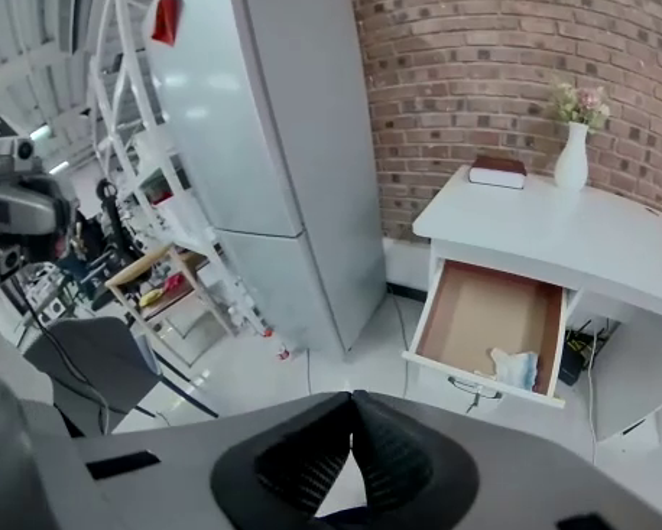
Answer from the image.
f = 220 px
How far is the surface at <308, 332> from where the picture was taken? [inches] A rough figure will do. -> 40 in.
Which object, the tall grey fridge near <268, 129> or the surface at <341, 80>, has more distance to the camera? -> The surface at <341, 80>.
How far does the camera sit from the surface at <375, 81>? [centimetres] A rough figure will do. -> 79 cm.
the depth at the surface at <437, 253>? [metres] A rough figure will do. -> 0.45 m.
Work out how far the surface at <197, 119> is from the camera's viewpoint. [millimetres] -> 554 mm.
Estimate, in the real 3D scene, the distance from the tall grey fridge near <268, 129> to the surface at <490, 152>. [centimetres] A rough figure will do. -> 81 cm.
